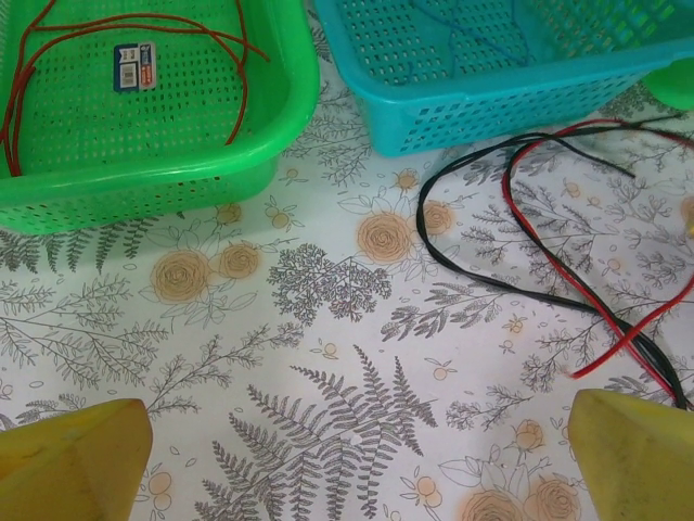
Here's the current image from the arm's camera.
**Question:** To tow the green basket at (85,183) further from the centre of the photo, which side of it should the rope be tied to, left or right?
**Answer:** left

**Question:** Is the green basket at (85,183) closer to the image's left edge than to its right edge?
**Answer:** yes

**Question:** If something struck the blue basket at (473,53) on its left as seen in the photo, would the blue basket at (473,53) move toward the edge or the middle of the frame?
**Answer:** the edge

